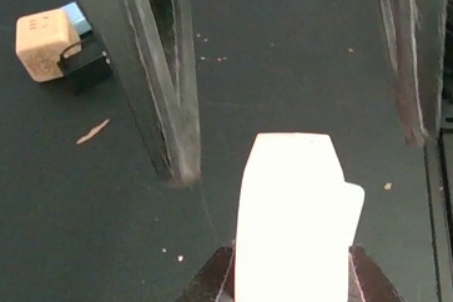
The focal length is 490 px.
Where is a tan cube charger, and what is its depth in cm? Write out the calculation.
Location: (45, 33)
Edges: (40, 12), (55, 78)
Span in pixels = √((55 - 40)² + (78 - 12)²) = 68 px
Physical span ≈ 7.7 cm
Depth = focal length × physical span / span in pixels = 490 × 7.7 / 68 = 55.5 cm
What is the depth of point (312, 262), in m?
0.071
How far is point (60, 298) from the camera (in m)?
0.416
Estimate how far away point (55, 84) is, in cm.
57.1
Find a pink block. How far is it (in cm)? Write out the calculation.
Location: (298, 206)
Edges: (236, 263), (347, 274)
Span in pixels = √((347 - 236)² + (274 - 263)²) = 112 px
Physical span ≈ 1.6 cm
Depth = focal length × physical span / span in pixels = 490 × 1.6 / 112 = 7.0 cm
